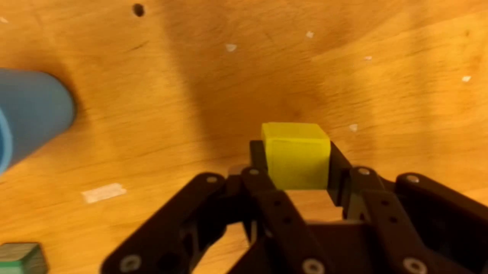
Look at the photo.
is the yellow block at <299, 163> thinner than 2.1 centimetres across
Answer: no
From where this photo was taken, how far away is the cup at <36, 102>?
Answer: 19.3 centimetres
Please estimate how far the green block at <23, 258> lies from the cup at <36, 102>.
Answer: 17.6 centimetres
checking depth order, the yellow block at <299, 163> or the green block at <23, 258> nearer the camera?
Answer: the yellow block
